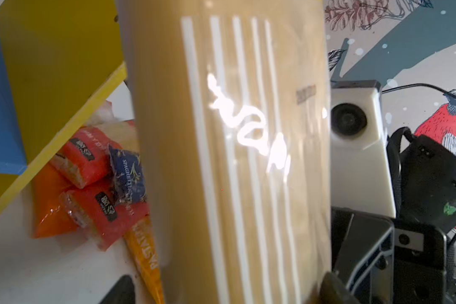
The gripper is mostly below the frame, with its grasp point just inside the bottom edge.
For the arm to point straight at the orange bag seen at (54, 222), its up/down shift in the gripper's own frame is 0.183 m down.
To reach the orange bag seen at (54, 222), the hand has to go left.
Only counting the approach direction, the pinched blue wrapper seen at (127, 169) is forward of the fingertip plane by 0.287 m.
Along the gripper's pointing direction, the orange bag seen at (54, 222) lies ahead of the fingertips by 0.213 m.
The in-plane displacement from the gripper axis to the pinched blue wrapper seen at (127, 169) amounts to 0.140 m left and 0.159 m down.
